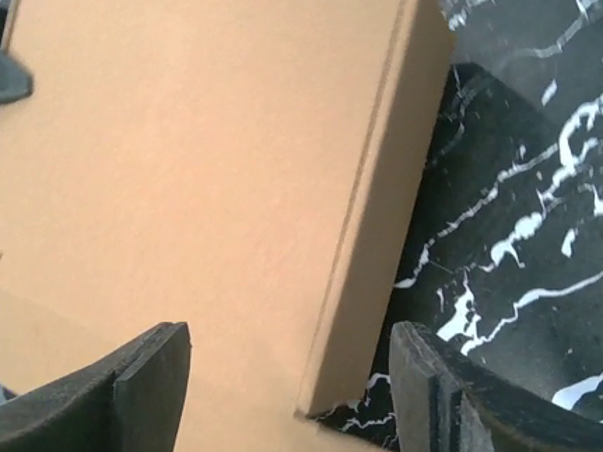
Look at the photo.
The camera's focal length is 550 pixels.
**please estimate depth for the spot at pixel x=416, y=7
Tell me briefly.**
Depth: 21.9 centimeters.

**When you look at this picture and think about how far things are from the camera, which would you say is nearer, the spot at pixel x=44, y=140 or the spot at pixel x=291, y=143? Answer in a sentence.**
The spot at pixel x=291, y=143 is closest.

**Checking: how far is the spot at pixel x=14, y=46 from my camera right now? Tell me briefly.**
About 34.1 centimeters.

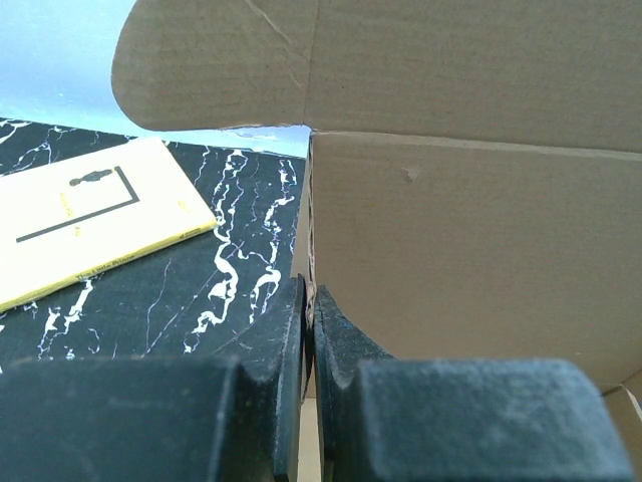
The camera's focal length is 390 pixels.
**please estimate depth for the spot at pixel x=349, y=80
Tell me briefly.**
Depth: 10.8 centimeters.

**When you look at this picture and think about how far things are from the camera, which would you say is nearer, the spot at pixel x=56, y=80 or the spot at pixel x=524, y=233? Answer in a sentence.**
The spot at pixel x=524, y=233 is closest.

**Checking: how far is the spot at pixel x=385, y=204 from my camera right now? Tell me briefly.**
About 14.6 centimeters.

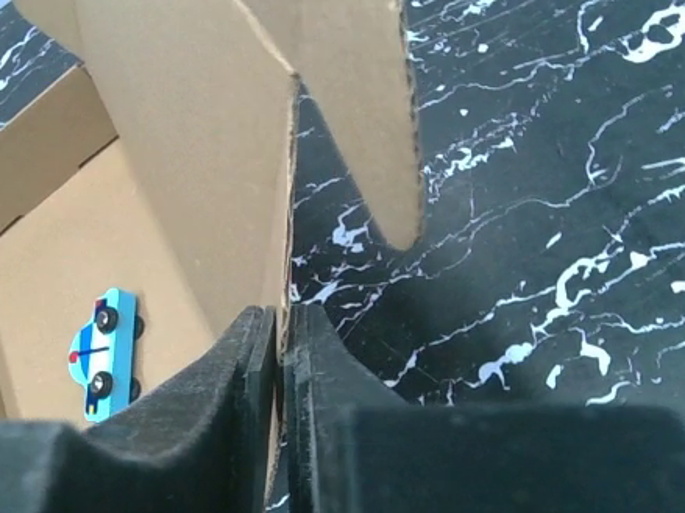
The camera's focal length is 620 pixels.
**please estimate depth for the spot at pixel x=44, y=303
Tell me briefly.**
Depth: 41.4 centimeters.

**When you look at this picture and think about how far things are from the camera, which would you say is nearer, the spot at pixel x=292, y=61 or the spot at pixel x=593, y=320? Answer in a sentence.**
The spot at pixel x=292, y=61 is closest.

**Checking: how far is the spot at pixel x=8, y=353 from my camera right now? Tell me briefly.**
About 40.7 centimeters.

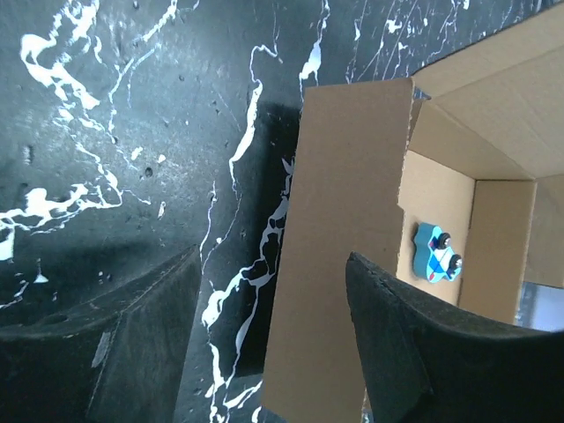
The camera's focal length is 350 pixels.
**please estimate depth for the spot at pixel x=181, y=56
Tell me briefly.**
Depth: 16.4 centimeters.

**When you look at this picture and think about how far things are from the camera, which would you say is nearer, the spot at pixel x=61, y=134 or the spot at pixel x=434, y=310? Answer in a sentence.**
The spot at pixel x=434, y=310 is closest.

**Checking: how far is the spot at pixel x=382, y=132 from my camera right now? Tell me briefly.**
About 16.2 centimeters.

